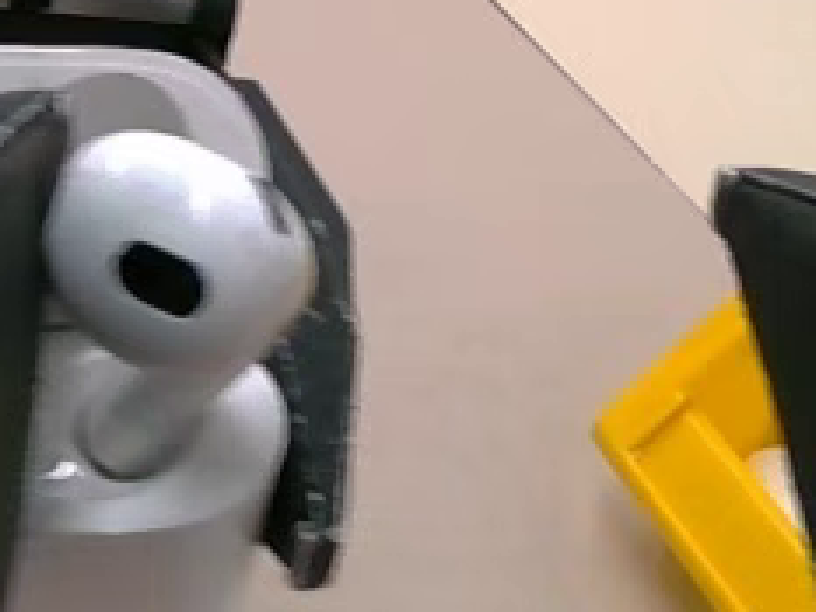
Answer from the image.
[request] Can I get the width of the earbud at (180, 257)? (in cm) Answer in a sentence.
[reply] The physical width of the earbud at (180, 257) comes out to 1.7 cm.
